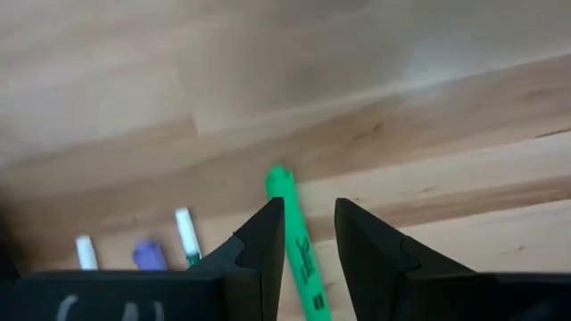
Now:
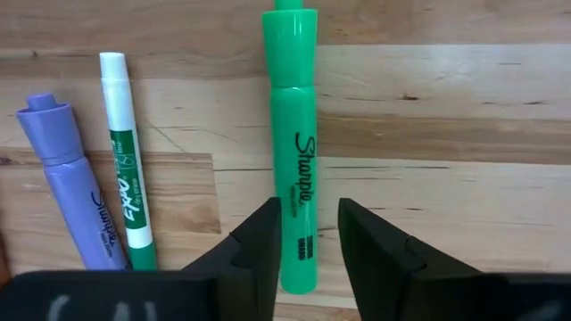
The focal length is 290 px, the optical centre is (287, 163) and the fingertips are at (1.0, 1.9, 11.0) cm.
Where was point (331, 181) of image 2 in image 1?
[325, 253]
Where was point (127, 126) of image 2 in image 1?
[195, 249]
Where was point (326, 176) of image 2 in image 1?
[321, 252]
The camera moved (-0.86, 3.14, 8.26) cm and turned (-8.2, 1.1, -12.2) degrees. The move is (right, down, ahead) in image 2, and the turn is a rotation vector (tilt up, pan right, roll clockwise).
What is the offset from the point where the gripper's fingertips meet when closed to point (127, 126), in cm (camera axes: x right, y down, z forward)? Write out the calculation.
Match in image 1: (195, 249)
Lens distortion: small
With the camera's turn undone = (195, 249) rotated by (8.2, -1.1, 12.2) degrees = (180, 185)
Shift in y = 185 - 126 = 59 px
Pixels from centre = 185 - 163 = 22 px
Depth = (focal length × move down - pixels from centre × move ahead) / shift = (290 × 3.14 - 22 × 8.26) / 59 = (910.6 - 181.72) / 59 = 728.88 / 59 = 12.4 cm
Right of the camera = (x - centre x) × depth / focal length = (127 - 287) × 12.4 / 290 = -6.8 cm
Down from the camera = (y - centre y) × depth / focal length = (126 - 163) × 12.4 / 290 = -1.6 cm
Offset = (right, down, depth) - fingertips = (-6.8, -1.6, 12.4) - (1.0, 1.9, 11.0) = (-7.8, -3.5, 1.4) cm
Between the fingers? no
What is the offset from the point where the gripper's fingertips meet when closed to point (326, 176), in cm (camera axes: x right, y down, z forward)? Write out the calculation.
Match in image 1: (321, 252)
Lens distortion: small
With the camera's turn undone = (321, 252) rotated by (8.2, -1.1, 12.2) degrees = (300, 213)
Shift in y = 213 - 176 = 37 px
Pixels from centre = 213 - 163 = 50 px
Depth = (focal length × move down - pixels from centre × move ahead) / shift = (290 × 3.14 - 50 × 8.26) / 37 = (910.6 - 413) / 37 = 497.6 / 37 = 13.4 cm
Right of the camera = (x - centre x) × depth / focal length = (326 - 287) × 13.4 / 290 = 1.8 cm
Down from the camera = (y - centre y) × depth / focal length = (176 - 163) × 13.4 / 290 = 0.6 cm
Offset = (right, down, depth) - fingertips = (1.8, 0.6, 13.4) - (1.0, 1.9, 11.0) = (0.8, -1.3, 2.4) cm
Between the fingers? no
